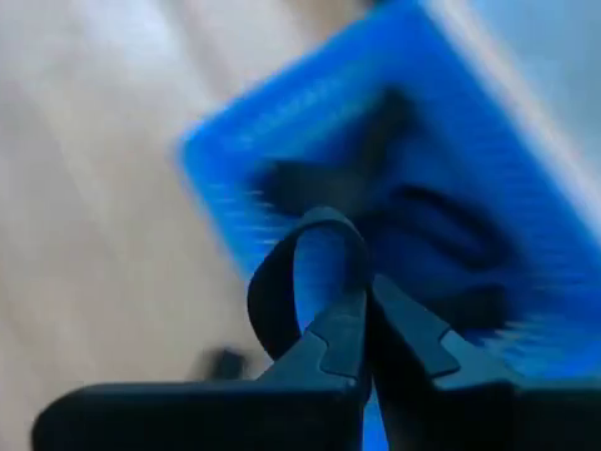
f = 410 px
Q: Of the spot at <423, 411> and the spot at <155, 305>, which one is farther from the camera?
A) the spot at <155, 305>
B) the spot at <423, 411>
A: A) the spot at <155, 305>
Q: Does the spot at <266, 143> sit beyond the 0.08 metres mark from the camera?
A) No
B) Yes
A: B) Yes
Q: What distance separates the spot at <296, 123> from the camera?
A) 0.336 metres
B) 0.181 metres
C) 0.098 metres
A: B) 0.181 metres
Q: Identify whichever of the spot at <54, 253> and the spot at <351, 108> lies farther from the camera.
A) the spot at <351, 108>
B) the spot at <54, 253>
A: B) the spot at <54, 253>
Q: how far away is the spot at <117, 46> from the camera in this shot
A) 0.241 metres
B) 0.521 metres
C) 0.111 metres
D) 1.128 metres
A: A) 0.241 metres
